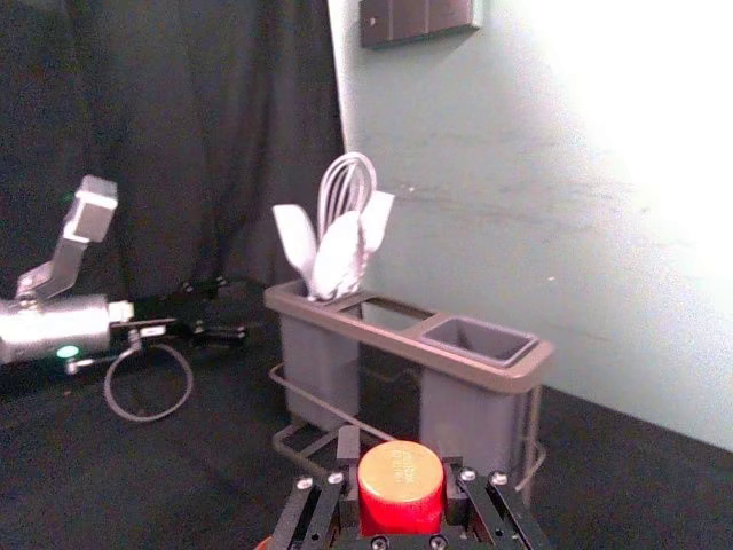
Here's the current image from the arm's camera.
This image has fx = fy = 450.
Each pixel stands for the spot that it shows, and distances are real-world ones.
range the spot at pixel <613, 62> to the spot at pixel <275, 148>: 658 millimeters
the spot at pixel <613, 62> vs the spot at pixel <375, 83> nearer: the spot at pixel <613, 62>
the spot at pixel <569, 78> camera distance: 714 millimeters
